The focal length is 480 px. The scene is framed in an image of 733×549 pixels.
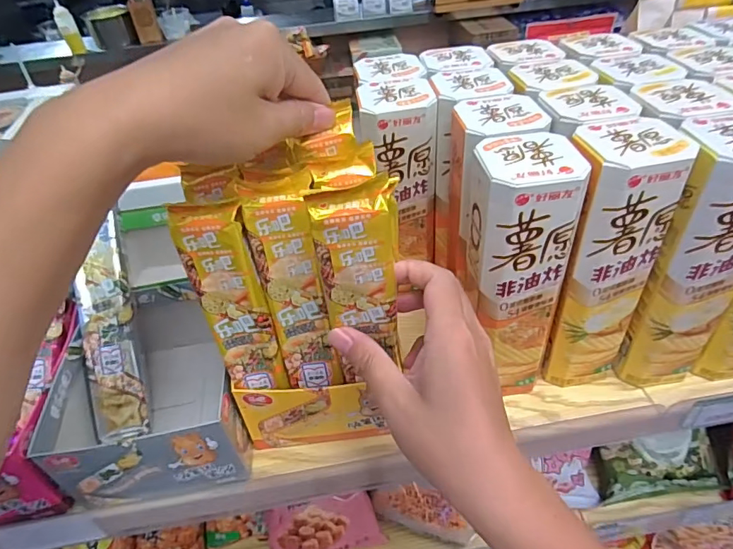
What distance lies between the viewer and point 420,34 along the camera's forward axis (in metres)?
2.222

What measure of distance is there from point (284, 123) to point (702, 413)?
1.285 feet

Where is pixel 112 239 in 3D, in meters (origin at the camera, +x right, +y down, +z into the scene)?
(-0.215, -0.030, 0.409)

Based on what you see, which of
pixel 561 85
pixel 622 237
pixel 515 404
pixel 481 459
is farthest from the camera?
pixel 515 404

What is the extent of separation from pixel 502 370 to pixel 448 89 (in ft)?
0.746

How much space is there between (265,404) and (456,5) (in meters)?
2.269

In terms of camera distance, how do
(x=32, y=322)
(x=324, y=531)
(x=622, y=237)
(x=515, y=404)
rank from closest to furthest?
(x=32, y=322), (x=622, y=237), (x=515, y=404), (x=324, y=531)

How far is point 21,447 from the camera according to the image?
321mm

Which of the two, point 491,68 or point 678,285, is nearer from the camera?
point 678,285

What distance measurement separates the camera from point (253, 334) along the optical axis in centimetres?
32.4

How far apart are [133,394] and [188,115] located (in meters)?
0.271

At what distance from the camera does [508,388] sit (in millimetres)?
405

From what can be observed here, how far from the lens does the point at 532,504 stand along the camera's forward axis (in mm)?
247

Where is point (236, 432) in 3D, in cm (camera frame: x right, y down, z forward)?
(-9.6, 11.7, 35.7)

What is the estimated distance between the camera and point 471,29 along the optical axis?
7.057 ft

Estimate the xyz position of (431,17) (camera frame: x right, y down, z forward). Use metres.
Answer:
(0.292, -1.163, 2.183)

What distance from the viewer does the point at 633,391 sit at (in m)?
0.407

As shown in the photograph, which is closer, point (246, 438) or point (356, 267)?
point (356, 267)

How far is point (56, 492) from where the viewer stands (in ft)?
1.156

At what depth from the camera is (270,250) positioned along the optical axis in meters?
0.294

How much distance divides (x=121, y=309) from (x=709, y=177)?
1.415 ft

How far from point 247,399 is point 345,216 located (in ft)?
0.577

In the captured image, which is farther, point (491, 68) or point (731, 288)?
point (491, 68)
